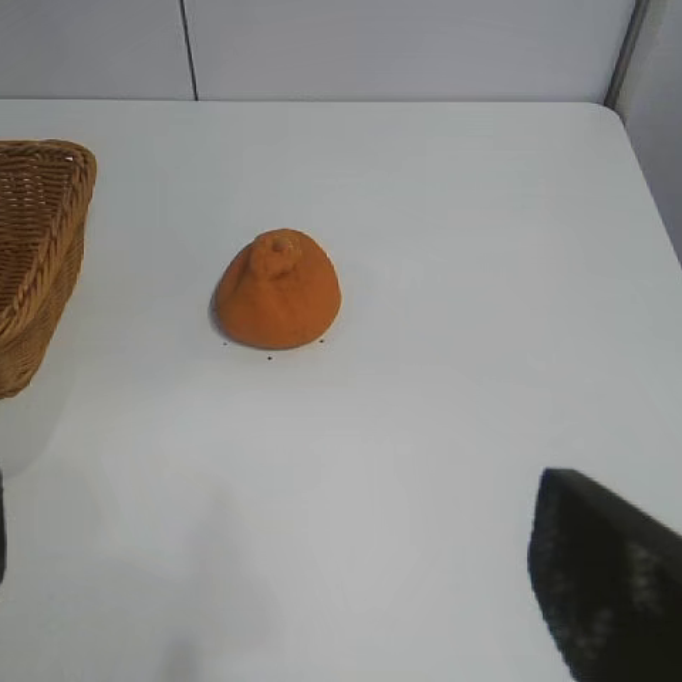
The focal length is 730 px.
Quick check: width of the orange?
1. 5.1 cm
2. 8.4 cm
=> 2
Calculate the distance from the orange seen at (279, 291) to the basket seen at (40, 272).
1. 13.9 cm
2. 8.0 cm
=> 1
